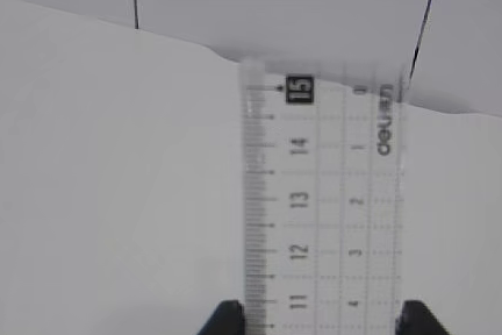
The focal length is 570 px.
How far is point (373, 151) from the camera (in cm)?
10.8
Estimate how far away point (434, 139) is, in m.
0.710
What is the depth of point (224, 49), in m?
0.823
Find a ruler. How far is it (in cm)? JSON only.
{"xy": [322, 137], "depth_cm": 10.7}
